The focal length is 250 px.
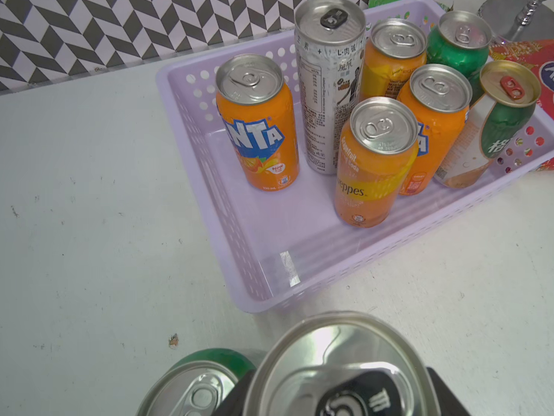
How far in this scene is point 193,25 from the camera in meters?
0.434

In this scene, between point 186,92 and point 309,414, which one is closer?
point 309,414

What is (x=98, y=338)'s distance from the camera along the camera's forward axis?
0.267 meters

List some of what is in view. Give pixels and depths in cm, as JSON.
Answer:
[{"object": "paler orange can", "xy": [374, 161], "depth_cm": 18.9}, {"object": "gold-topped can", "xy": [500, 106], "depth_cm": 19.6}, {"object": "basket", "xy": [226, 223], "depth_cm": 22.9}, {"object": "tall silver can", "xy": [335, 353], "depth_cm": 7.5}, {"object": "table", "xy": [61, 223], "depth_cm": 32.9}, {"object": "green can", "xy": [186, 392], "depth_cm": 13.0}]

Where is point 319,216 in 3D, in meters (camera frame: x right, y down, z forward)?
(0.053, 0.011, 0.293)

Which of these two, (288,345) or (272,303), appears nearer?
(288,345)

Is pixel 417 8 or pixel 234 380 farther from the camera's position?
pixel 417 8

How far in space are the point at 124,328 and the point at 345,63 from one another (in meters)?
0.298

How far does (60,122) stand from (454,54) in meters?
0.475

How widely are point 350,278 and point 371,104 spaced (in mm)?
159

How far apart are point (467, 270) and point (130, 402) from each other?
34.9 centimetres

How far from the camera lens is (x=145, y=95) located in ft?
1.328

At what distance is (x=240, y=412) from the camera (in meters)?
0.072

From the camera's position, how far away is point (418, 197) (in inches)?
11.35

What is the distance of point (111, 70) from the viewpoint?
1.497ft

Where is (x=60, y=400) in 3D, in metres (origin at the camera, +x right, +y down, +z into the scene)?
(-0.183, 0.156, 0.249)

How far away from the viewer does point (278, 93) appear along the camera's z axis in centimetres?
22.0

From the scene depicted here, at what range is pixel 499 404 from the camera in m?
0.185
